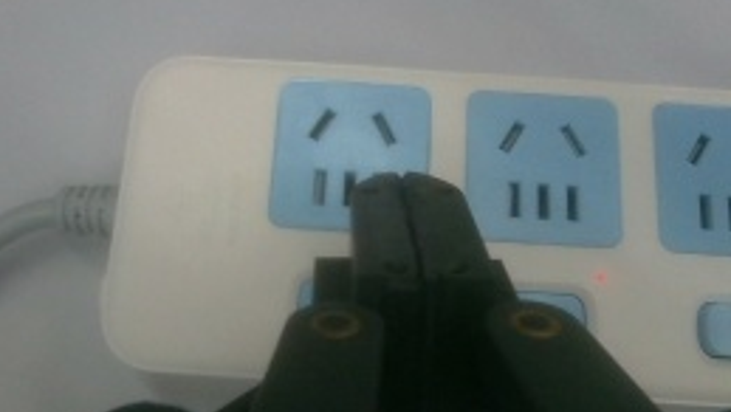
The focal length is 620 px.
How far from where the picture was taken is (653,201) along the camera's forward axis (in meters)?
0.14

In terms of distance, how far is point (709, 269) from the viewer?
0.438 ft

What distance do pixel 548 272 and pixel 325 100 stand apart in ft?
0.20

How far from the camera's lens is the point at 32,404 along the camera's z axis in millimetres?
149

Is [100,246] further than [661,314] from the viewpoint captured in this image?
Yes

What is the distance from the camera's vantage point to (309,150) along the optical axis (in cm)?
13.5

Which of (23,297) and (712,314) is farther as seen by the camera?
(23,297)

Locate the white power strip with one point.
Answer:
(495,227)

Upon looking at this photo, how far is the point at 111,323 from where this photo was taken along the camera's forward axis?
126 mm

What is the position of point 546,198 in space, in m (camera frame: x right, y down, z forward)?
(0.039, -0.002, 0.135)

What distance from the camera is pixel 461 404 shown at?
0.08 meters

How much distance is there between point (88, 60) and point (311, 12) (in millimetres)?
64

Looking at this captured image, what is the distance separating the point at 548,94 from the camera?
14.0 cm

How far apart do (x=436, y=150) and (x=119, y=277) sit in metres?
0.07

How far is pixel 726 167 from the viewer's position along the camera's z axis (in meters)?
0.14

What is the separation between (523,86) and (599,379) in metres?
0.09

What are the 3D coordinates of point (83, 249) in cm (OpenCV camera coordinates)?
(-7.3, 1.1, 15.7)
